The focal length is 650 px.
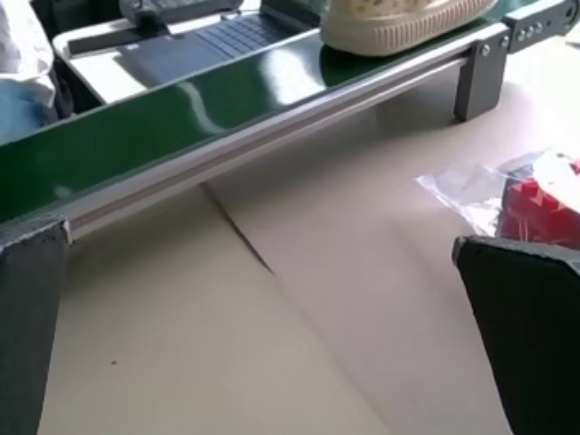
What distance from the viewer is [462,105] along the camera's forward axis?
502 millimetres

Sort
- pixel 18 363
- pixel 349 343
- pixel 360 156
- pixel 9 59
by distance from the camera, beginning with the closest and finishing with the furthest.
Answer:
1. pixel 18 363
2. pixel 349 343
3. pixel 360 156
4. pixel 9 59

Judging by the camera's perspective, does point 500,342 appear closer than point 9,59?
Yes

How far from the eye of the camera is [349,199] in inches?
16.42

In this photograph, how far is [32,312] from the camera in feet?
0.260

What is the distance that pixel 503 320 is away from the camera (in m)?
0.093

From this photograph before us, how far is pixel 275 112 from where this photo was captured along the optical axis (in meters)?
0.394

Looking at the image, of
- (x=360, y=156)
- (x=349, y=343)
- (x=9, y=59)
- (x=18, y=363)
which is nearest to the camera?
(x=18, y=363)

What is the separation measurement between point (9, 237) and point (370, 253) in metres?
0.310

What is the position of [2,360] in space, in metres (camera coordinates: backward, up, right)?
(-0.068, -0.016, -0.031)

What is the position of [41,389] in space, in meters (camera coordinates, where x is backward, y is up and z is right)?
(-0.081, -0.022, -0.032)

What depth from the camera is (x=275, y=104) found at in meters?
0.400

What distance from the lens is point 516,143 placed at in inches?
18.96

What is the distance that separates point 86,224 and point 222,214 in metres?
0.101

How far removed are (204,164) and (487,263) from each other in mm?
283

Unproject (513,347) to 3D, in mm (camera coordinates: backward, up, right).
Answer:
(-91, -17, 30)

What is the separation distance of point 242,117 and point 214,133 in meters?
0.023

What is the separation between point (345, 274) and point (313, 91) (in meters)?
0.121

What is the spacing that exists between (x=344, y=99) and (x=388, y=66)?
45 mm

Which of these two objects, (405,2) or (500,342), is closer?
(500,342)

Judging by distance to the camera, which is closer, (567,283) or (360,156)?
(567,283)

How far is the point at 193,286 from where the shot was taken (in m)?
0.359

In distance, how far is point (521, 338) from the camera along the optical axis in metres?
0.089
